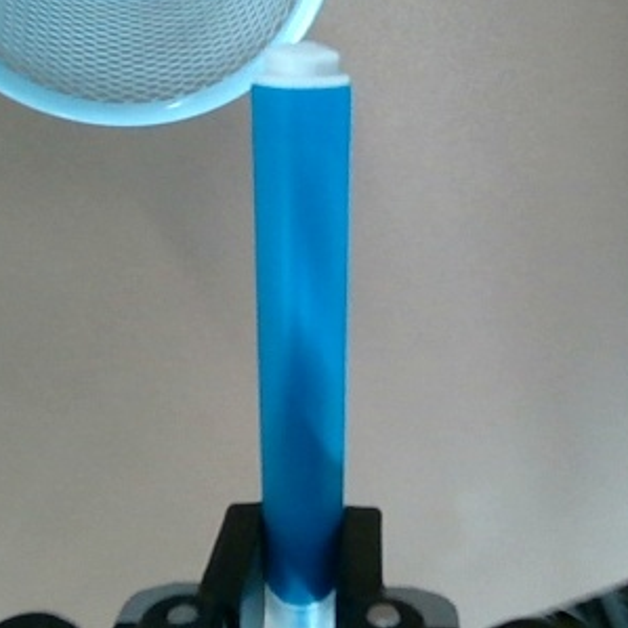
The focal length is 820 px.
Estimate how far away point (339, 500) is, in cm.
14.2
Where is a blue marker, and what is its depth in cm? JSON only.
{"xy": [303, 91], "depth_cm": 10.9}
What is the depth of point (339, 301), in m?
0.126
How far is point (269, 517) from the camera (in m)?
0.141
